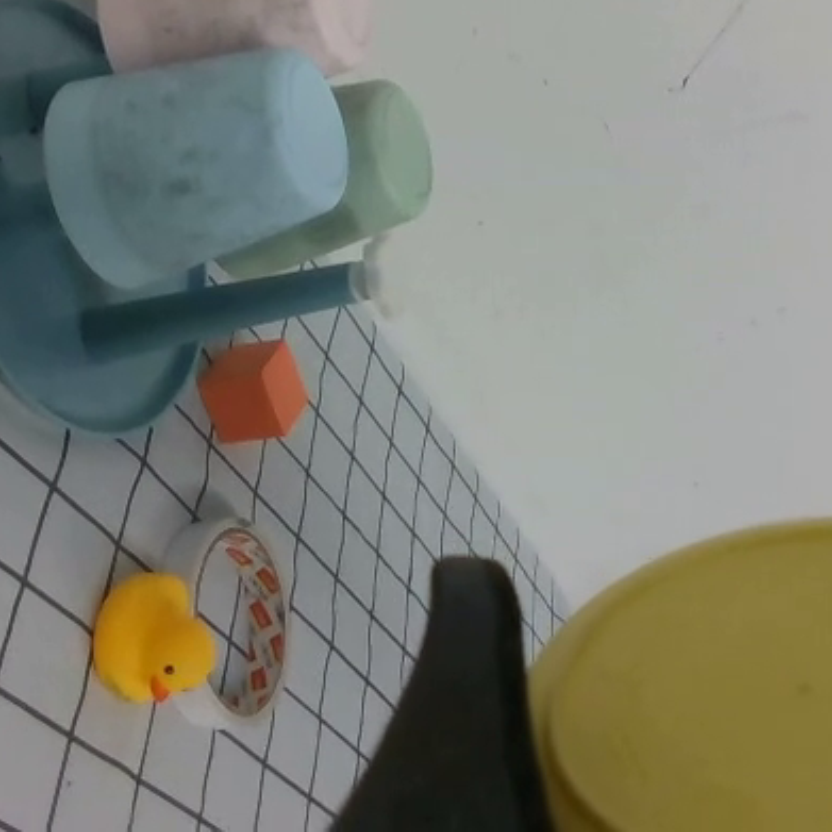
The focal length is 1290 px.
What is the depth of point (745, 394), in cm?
79.6
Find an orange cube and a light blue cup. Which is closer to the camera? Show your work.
Orange cube: pixel (252, 390), depth: about 57.0 cm
Light blue cup: pixel (181, 162), depth: about 40.0 cm
Compare the depths: 40.0 < 57.0
Answer: light blue cup
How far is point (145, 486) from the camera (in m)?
0.523
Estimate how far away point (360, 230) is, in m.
0.487
